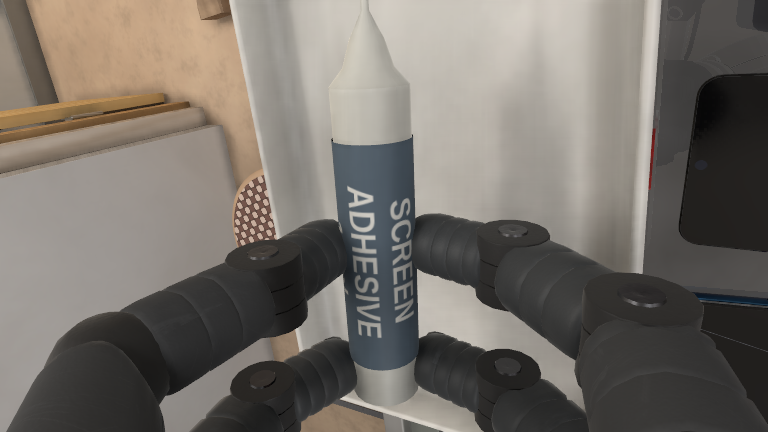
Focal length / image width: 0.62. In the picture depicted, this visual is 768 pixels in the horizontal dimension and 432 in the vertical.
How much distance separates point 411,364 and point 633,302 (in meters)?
0.068

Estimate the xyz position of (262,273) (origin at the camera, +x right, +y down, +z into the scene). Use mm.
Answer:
(-24, 12, 96)

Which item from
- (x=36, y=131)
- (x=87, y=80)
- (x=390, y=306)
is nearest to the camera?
(x=390, y=306)

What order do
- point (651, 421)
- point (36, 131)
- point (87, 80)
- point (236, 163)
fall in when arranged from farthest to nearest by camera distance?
point (87, 80)
point (236, 163)
point (36, 131)
point (651, 421)

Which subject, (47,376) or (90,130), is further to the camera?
(90,130)

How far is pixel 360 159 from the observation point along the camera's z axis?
10.7cm

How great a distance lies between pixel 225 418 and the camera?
108mm

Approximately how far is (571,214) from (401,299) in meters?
0.066

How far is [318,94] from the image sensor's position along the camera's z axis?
0.182m

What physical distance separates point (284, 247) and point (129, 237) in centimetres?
135.0

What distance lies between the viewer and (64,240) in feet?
3.748

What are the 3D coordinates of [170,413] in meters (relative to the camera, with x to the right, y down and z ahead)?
(-0.638, 0.590, 1.432)

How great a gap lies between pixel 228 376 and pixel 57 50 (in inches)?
54.77

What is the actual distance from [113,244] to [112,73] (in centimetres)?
79.2

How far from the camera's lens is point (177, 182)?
139.9cm

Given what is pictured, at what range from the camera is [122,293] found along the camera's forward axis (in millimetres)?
1277

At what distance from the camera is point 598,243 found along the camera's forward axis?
0.150 m

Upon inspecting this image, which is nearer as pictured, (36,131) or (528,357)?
(528,357)

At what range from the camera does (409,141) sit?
0.364ft

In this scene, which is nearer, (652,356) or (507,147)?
(652,356)

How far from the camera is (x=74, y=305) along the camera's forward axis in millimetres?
1172

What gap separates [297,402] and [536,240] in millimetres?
71

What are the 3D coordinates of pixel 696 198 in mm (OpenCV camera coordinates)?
(131, -7, 201)
